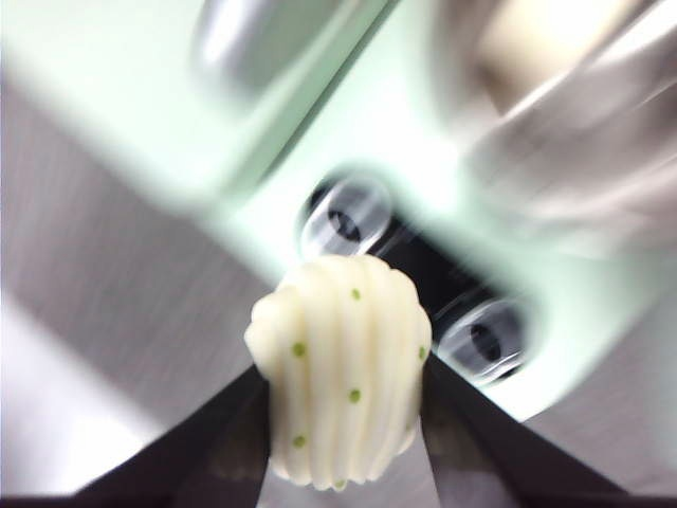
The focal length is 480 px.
Where along the depth axis is the surface at [80, 137], counting from the camera? Reply in plain English.

12.1 in or so.

how far away is the surface at [615, 475] from the camera in this shot
Reply in plain English.

11.2 in or so.

Pick the farther one: the surface at [603, 357] or the surface at [394, 144]. Reply in plain English.

The farther one is the surface at [603, 357].

please estimate depth for the surface at [445, 147]
Reply in plain English.

It's roughly 8.8 in from the lens.

Q: distance between the surface at [394, 144] and the surface at [603, 357]? Reply in plain English.

Just about 7.0 in.

